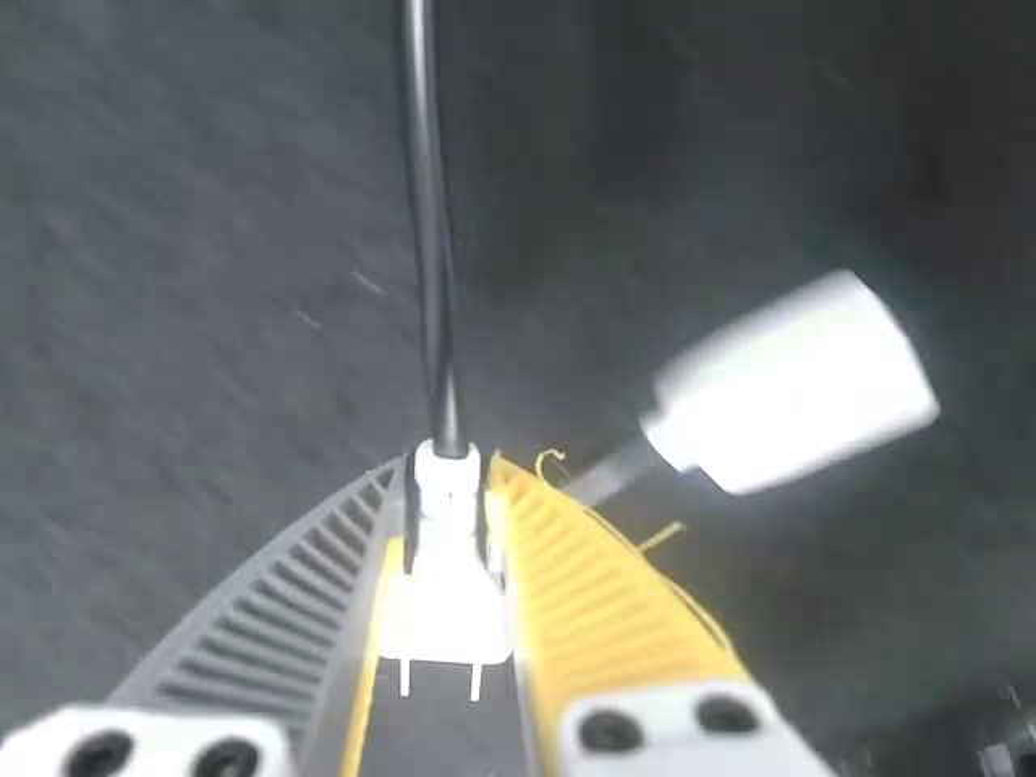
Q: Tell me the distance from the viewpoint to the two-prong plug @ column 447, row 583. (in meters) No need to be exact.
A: Estimated at 0.13 m.
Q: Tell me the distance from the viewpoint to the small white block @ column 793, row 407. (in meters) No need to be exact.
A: Estimated at 0.16 m.
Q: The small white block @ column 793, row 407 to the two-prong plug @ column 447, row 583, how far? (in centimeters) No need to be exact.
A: Just about 8 cm.
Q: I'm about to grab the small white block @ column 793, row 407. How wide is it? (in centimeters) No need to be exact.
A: Somewhere near 6 cm.
